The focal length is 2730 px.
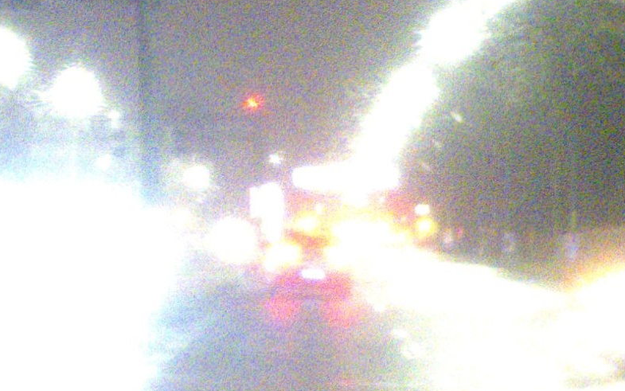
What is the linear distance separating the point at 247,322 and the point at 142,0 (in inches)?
254

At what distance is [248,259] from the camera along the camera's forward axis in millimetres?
42369

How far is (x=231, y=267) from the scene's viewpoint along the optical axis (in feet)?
139

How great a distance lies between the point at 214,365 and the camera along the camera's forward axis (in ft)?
138

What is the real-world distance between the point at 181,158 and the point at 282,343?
10.7ft

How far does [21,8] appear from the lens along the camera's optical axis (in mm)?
45766

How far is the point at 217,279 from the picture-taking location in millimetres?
42318

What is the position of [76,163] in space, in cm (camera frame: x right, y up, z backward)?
(-364, 49, -4216)

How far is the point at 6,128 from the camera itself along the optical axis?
138 ft

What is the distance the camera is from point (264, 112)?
42.6m

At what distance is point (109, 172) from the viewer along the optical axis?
138 ft

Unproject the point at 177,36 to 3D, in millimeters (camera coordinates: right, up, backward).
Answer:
(-2252, 2633, -45560)

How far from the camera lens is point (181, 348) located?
42174 millimetres

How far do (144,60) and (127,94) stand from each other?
0.58 metres

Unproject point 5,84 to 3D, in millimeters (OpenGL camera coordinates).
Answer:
(-4728, 1687, -42206)
